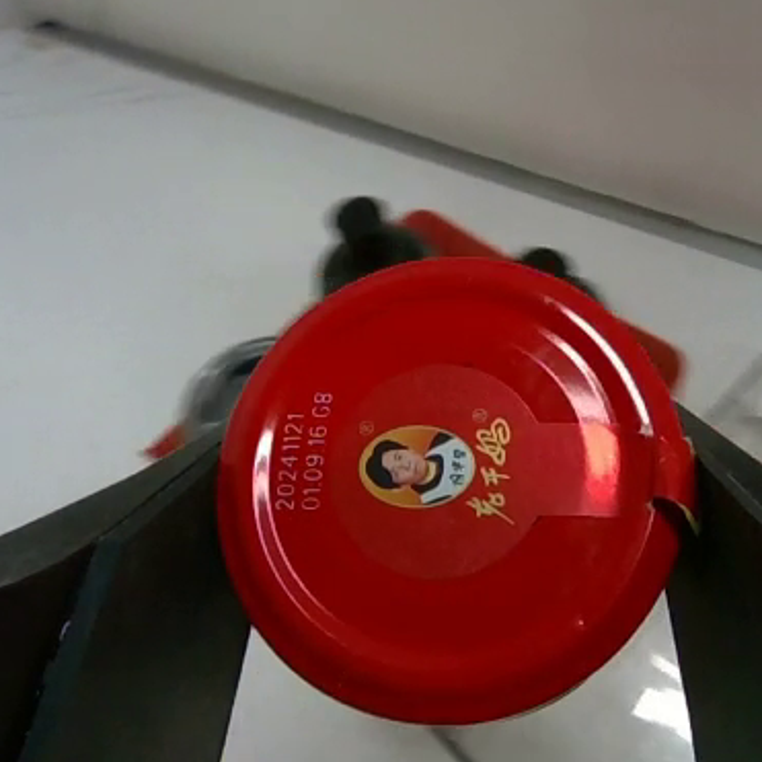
Let's figure out how wide the red-capped jar at (x=454, y=459) is. Round it.
Answer: From the image, the width of the red-capped jar at (x=454, y=459) is estimated at 6cm.
Can you tell how far the red-capped jar at (x=454, y=459) is from the camera? Round it.
Answer: The depth of the red-capped jar at (x=454, y=459) is 11cm.
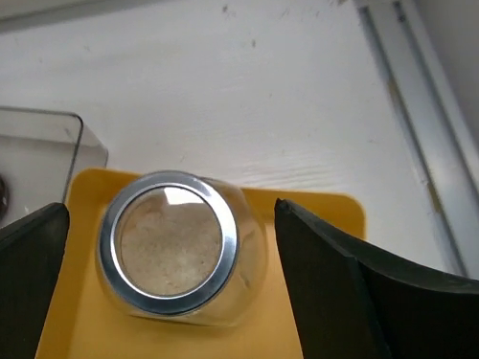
Let's figure out how wide the silver-rimmed jar at (x=183, y=248) is. Round it.
Answer: From the image, the width of the silver-rimmed jar at (x=183, y=248) is estimated at 7cm.
Can you tell how far the yellow tray at (x=93, y=345) is from the camera? Round it.
Answer: The depth of the yellow tray at (x=93, y=345) is 26cm.
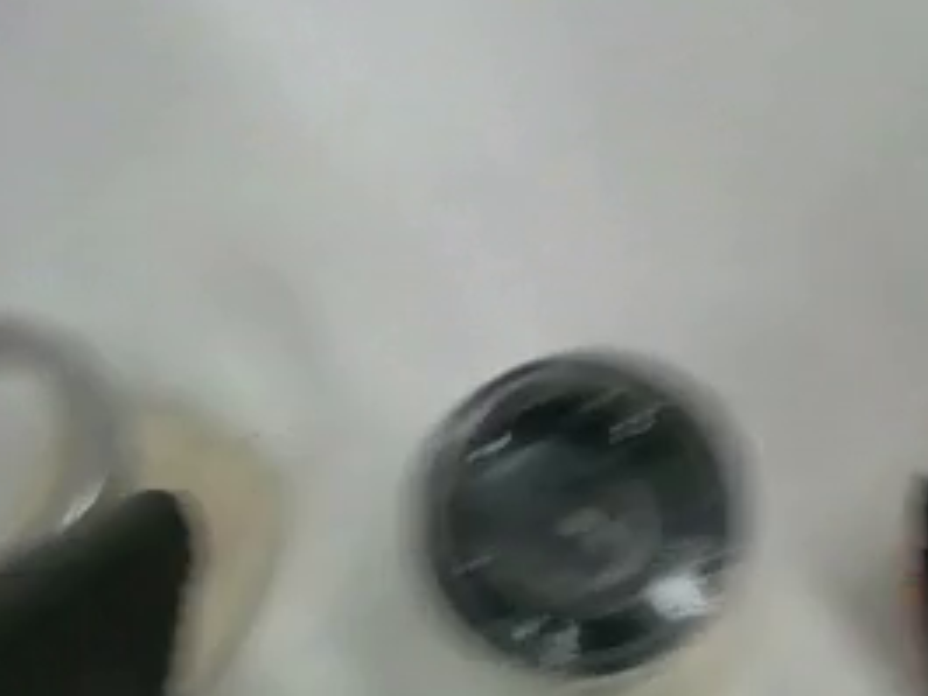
Let's figure out how wide the black cap at (x=583, y=515) is. Round it.
Answer: From the image, the width of the black cap at (x=583, y=515) is estimated at 6cm.
Can you tell how far the black cap at (x=583, y=515) is from the camera? Round it.
Answer: The depth of the black cap at (x=583, y=515) is 25cm.
